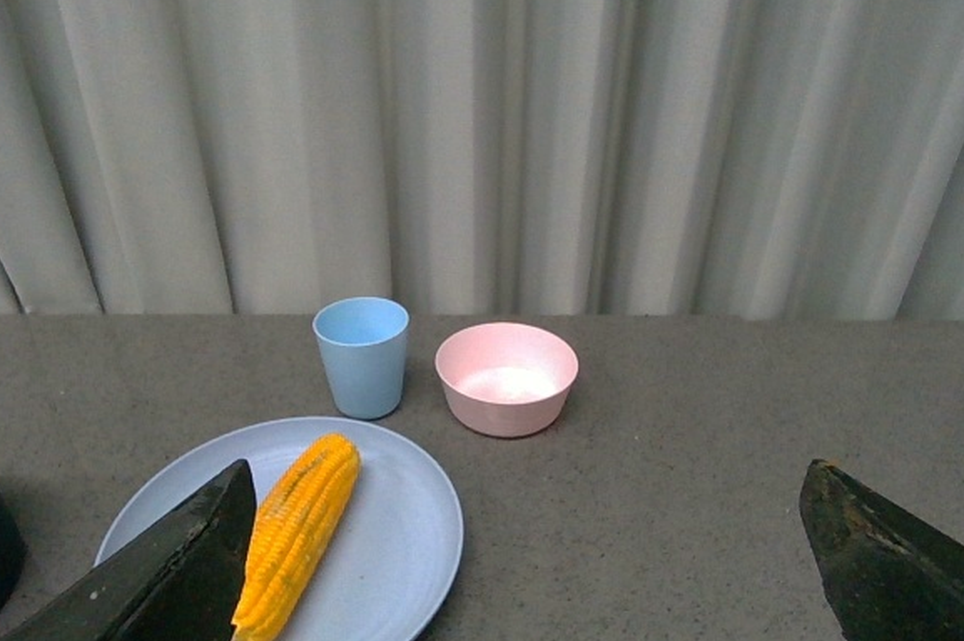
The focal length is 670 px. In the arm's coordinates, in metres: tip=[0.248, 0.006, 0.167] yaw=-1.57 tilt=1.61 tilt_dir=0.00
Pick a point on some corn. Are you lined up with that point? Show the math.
Corn: at (296, 540)
Where the gripper would land if lowered straight down: below the image
Offset right in the image: about -0.109 m
Offset up in the image: about 0.210 m
Image right, in the arm's axes = (cos(yaw), sin(yaw)) = (cos(-1.57), sin(-1.57)) = (0.001, -1.000)
Image up, in the arm's axes = (-sin(yaw), cos(yaw)) = (1.000, 0.001)
Move = offset right * image right + offset up * image up = -0.109 * (0.001, -1.000) + 0.210 * (1.000, 0.001) = (0.210, 0.109) m
Target = tip + move = (0.248, 0.006) + (0.210, 0.109) = (0.458, 0.115) m
Length of the move = sqrt(0.210^2 + 0.109^2) = 0.237 m
Lined up (within 0.02 m)? 0.237 >= 0.02, so no
